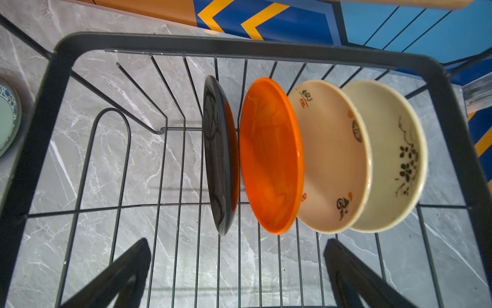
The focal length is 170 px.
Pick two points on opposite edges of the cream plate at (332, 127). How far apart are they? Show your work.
Actual size ≈ 12.6 cm
Edges: (326, 82), (338, 232)
Apparent size = √((338 - 326)² + (232 - 82)²) = 150 px
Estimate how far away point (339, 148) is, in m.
0.165
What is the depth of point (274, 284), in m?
0.235
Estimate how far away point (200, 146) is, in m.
0.270
